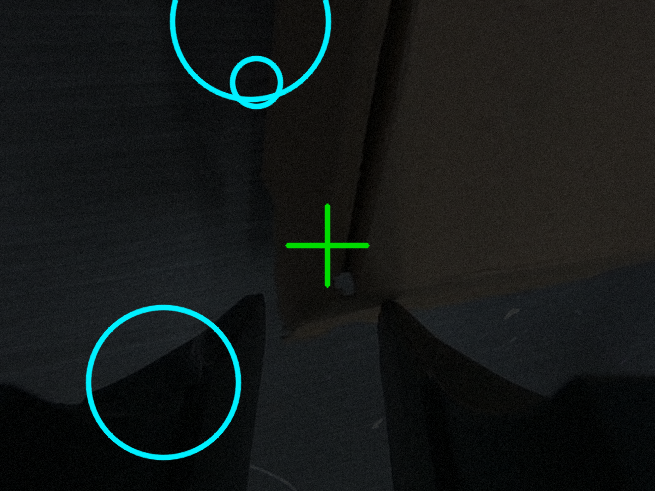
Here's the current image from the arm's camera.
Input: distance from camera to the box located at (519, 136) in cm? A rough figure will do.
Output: 12 cm.
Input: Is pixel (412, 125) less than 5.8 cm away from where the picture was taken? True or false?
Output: False.
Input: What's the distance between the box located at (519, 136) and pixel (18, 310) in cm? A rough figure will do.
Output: 17 cm.
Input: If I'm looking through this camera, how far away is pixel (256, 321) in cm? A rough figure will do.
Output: 13 cm.
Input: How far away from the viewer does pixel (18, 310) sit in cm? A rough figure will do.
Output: 16 cm.
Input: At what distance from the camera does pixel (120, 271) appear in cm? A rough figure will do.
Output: 17 cm.
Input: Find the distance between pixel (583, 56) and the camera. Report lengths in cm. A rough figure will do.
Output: 12 cm.
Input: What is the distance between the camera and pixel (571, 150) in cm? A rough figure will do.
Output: 13 cm.
